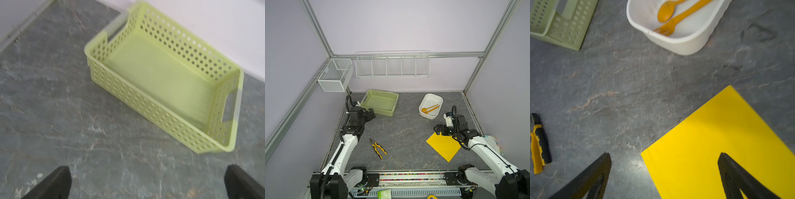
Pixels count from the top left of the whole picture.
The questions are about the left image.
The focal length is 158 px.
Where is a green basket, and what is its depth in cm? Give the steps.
Position in the image: (148, 105)
Edges: (103, 29), (238, 123)
Span in pixels = sqrt((238 - 103)**2 + (123 - 29)**2) = 165 px
Real span ~ 29.8 cm
Distance from the camera = focal length * real span / span in pixels = 158 * 29.8 / 165 = 28.5 cm
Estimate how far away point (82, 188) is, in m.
0.243
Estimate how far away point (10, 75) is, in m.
0.286
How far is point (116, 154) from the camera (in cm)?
28.1
